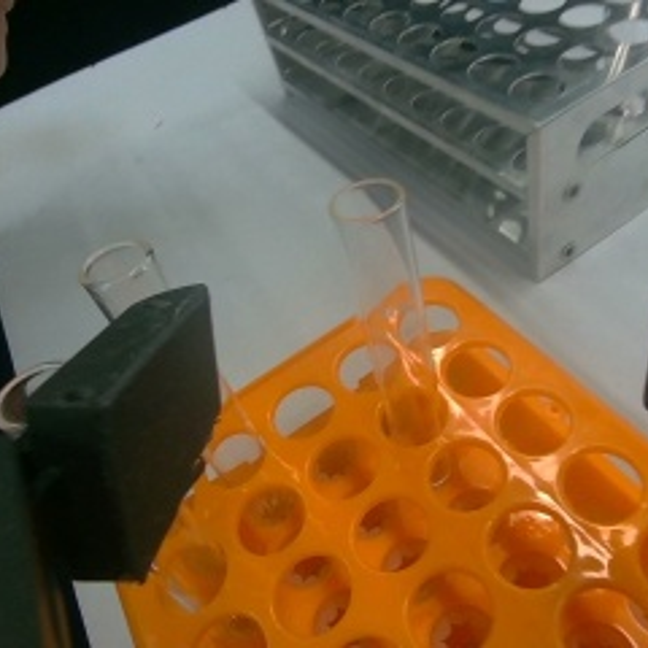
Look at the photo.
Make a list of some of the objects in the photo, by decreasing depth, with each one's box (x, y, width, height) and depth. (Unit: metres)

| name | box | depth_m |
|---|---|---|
| clear glass test tube | [202, 375, 63, 106] | 0.161 |
| clear glass test tube | [78, 240, 89, 81] | 0.112 |

